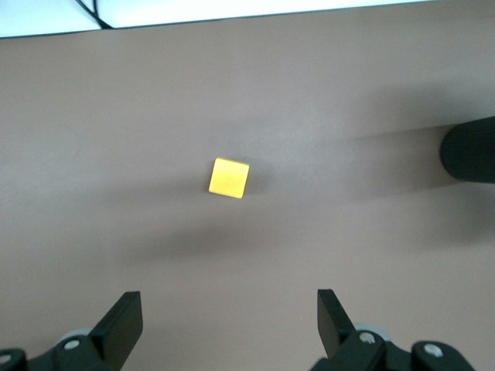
Do you know how wide the yellow block at x=229, y=177 is? Answer in a sentence. -> To grasp the yellow block at x=229, y=177, the gripper must open about 5.0 centimetres.
What depth does the camera see the yellow block at x=229, y=177 at? Answer in a sentence. -> In this image, the depth of the yellow block at x=229, y=177 is roughly 43.8 centimetres.
